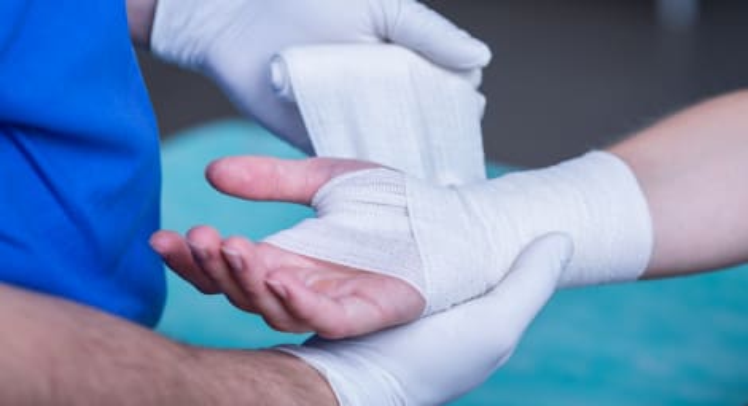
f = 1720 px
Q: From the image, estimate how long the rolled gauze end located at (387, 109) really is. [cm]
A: 10.0 centimeters.
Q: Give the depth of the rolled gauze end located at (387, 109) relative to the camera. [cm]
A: 76.9 centimeters.
